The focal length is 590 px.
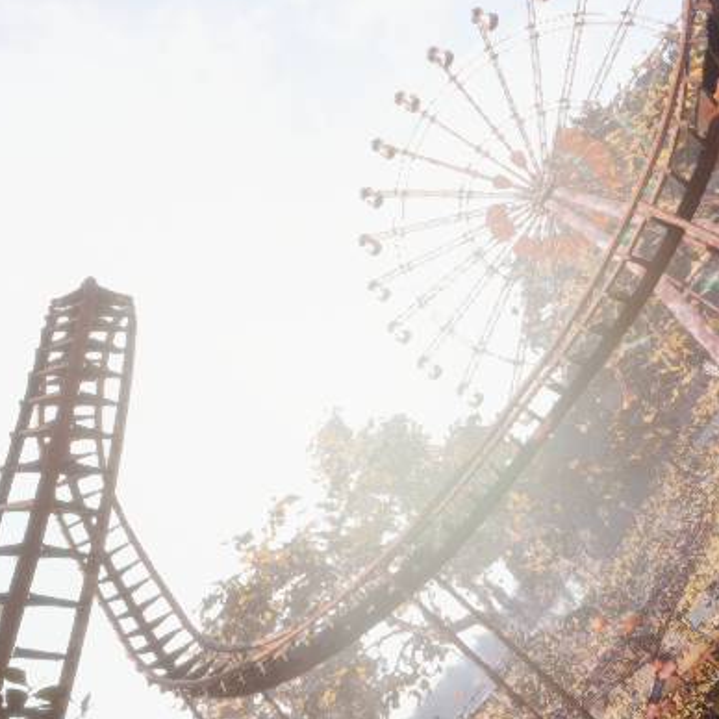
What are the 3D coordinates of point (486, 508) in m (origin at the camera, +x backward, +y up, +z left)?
(-14.77, -3.71, -3.11)

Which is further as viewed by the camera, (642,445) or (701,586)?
(642,445)

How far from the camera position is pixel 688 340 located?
2558 inches

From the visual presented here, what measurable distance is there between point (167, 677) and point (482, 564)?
63963 mm

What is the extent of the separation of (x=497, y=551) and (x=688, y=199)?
7145 cm

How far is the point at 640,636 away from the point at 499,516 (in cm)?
4873

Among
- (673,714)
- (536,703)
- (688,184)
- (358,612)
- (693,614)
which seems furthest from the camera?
(536,703)

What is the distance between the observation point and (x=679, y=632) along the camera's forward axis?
33341 mm

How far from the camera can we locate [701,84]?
1275cm

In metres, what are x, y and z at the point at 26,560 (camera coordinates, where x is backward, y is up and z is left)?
(-10.62, -3.71, 6.14)

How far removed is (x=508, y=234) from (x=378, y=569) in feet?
175

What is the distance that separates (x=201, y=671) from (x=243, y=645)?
81.7 inches

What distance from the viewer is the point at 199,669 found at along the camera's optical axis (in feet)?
64.5

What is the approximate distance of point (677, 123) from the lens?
1259 centimetres

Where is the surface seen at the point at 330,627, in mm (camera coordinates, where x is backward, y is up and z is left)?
(-15835, -7211, 803)

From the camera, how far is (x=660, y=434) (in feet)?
233

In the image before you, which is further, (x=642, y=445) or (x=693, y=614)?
(x=642, y=445)

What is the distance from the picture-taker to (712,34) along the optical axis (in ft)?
44.7

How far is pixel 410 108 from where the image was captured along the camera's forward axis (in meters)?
66.3

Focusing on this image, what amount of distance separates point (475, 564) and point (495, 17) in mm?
60718

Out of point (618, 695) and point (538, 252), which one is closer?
point (618, 695)

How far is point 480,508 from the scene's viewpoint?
14798 mm

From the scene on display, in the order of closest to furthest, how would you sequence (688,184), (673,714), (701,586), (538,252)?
1. (688,184)
2. (673,714)
3. (701,586)
4. (538,252)
